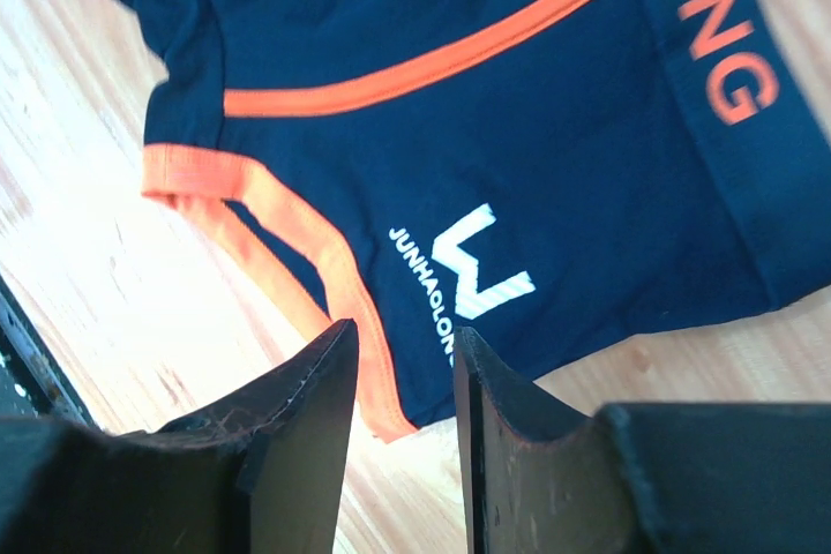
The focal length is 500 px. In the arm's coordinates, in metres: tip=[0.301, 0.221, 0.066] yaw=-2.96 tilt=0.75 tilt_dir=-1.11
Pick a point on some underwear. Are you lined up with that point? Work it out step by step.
Underwear: at (538, 172)
Going straight down, the gripper lands at: (435, 306)
Offset right in the picture ≈ 0.036 m
Offset up in the picture ≈ 0.048 m
Picture right, in the arm's axes = (cos(yaw), sin(yaw)) = (cos(-2.96), sin(-2.96)) = (-0.984, -0.181)
Picture up, in the arm's axes = (-sin(yaw), cos(yaw)) = (0.181, -0.984)
Move = offset right × picture right + offset up × picture up = 0.036 × (-0.984, -0.181) + 0.048 × (0.181, -0.984) = (-0.027, -0.054) m
Target = tip + move = (0.301, 0.221) + (-0.027, -0.054) = (0.274, 0.167) m
Distance to move = √((-0.027)² + (-0.054)²) = 0.060 m
Lined up (within 0.02 m)? 0.060 ≥ 0.02, so no
